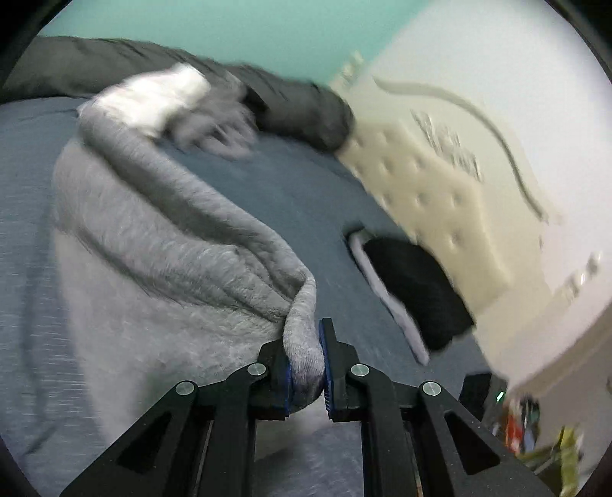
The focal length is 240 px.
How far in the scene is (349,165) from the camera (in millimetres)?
965

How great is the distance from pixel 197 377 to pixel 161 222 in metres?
0.116

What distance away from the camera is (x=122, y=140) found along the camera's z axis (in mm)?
140

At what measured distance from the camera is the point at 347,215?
0.649 m

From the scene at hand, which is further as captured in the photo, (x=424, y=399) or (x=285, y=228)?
(x=285, y=228)

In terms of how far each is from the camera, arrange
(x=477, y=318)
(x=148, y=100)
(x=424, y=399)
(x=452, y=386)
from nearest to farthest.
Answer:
(x=424, y=399), (x=148, y=100), (x=452, y=386), (x=477, y=318)

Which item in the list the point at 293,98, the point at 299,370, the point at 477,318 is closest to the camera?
the point at 299,370

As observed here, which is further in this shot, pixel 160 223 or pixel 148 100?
pixel 148 100

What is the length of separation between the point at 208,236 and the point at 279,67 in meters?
1.085

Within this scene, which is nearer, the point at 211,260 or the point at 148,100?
the point at 211,260

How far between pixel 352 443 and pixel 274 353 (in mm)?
241

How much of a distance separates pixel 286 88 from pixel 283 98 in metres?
0.056

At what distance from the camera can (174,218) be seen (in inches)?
6.47

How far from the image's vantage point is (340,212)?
0.639m

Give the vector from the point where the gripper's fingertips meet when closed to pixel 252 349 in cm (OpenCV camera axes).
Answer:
(-3.5, 2.2, 1.3)

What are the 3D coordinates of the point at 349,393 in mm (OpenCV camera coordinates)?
(15, 47, 73)

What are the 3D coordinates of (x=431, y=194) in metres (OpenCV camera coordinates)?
(0.437, -0.235, 0.723)

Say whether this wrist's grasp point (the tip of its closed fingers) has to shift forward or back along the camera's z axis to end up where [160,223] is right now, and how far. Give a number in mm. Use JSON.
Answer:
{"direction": "forward", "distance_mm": 23}

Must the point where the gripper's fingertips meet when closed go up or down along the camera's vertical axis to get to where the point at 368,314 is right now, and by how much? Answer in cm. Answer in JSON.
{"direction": "down", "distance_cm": 6.3}

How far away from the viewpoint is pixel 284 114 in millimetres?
756

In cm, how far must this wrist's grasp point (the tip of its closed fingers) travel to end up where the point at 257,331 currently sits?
4.4

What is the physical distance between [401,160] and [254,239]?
2.688 ft

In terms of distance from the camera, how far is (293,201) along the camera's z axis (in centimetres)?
54.6

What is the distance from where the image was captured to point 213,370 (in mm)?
123

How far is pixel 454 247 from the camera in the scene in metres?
0.678

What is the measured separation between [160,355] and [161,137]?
525mm

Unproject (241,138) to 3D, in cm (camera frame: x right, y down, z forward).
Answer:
(-18.2, -34.7, 58.6)
